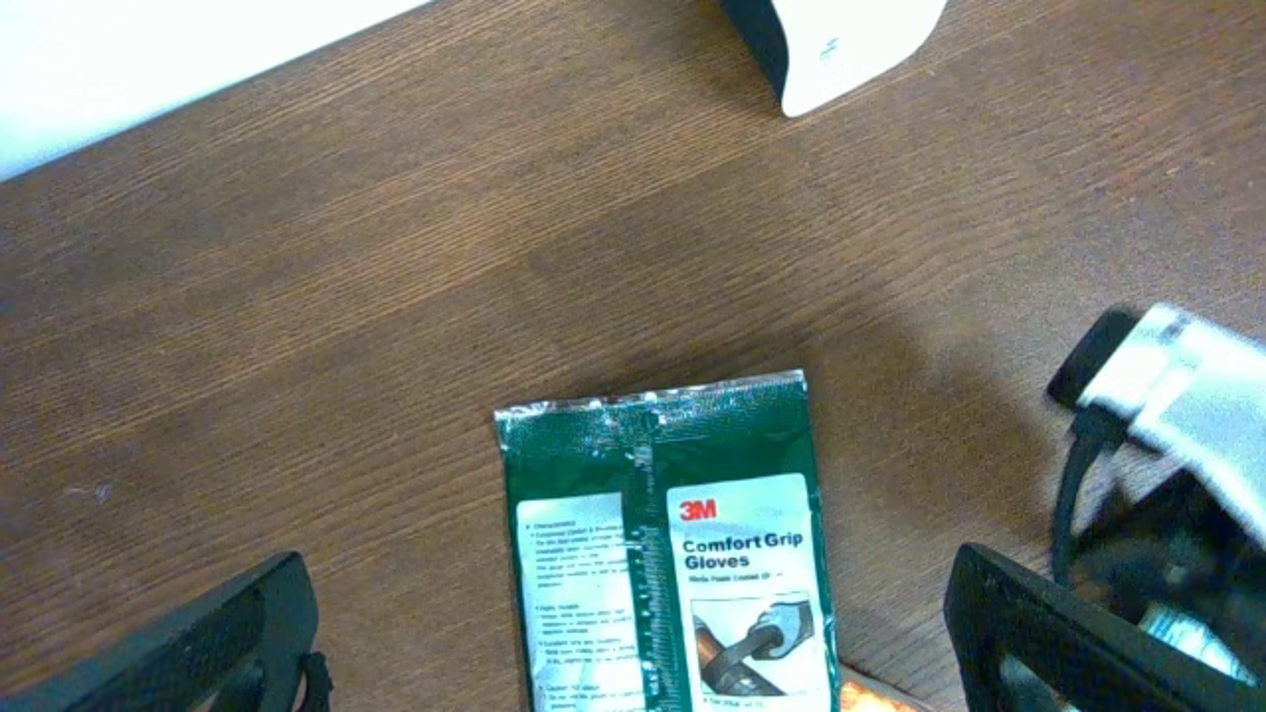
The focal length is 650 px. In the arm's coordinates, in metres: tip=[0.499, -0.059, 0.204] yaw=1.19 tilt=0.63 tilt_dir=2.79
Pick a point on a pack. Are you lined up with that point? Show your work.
Pack: pixel (665, 501)
Going straight down, the gripper lands at: (639, 509)
Offset right in the picture ≈ 0.012 m
Offset up in the picture ≈ 0.004 m
Picture right, in the arm's axes = (cos(yaw), sin(yaw)) = (cos(1.19), sin(1.19)) = (0.372, 0.928)
Picture up, in the arm's axes = (-sin(yaw), cos(yaw)) = (-0.928, 0.372)
Move = offset right × picture right + offset up × picture up = 0.012 × (0.372, 0.928) + 0.004 × (-0.928, 0.372) = (0.001, 0.013) m
Goal = tip + move = (0.499, -0.059) + (0.001, 0.013) = (0.500, -0.046) m
Length of the move = √(0.001² + 0.013²) = 0.013 m
Lined up (within 0.02 m)? 0.013 < 0.02, so yes
